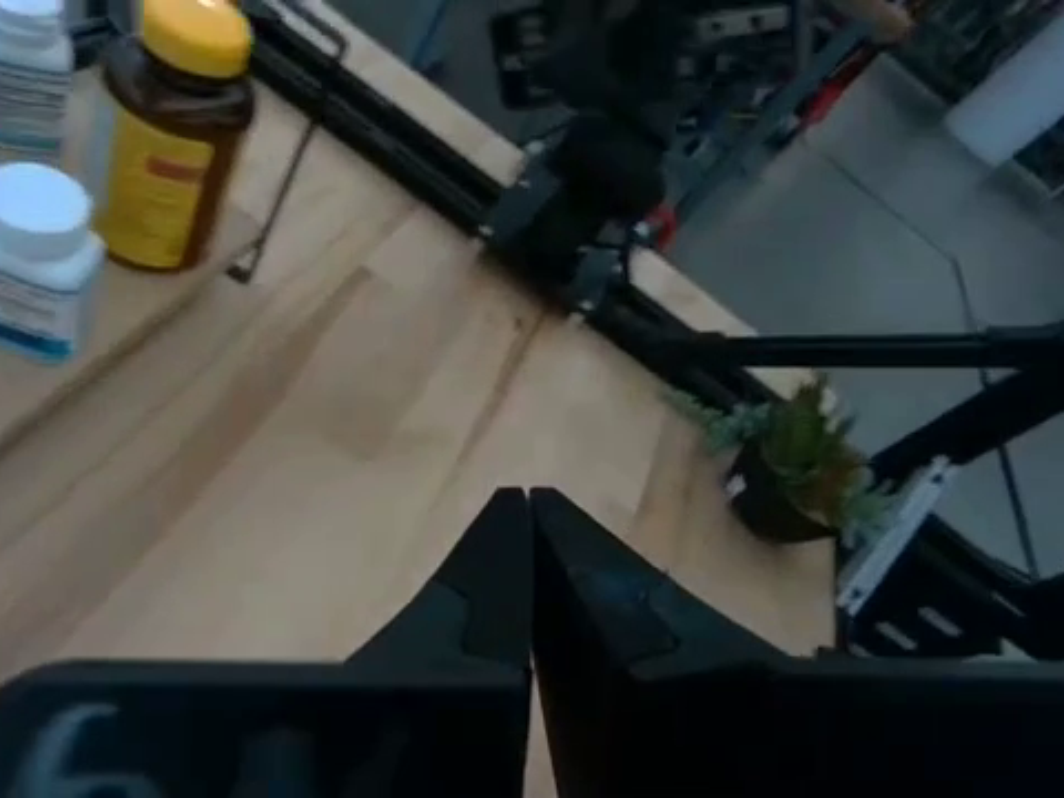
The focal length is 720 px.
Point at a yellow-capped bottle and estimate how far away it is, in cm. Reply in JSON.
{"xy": [176, 98], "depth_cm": 32.5}
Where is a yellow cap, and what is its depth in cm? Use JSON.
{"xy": [205, 54], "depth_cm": 31.6}
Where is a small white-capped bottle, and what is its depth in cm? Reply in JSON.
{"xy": [27, 242], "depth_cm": 28.2}
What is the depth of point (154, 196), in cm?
35.4
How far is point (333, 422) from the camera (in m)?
0.455
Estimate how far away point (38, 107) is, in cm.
38.0
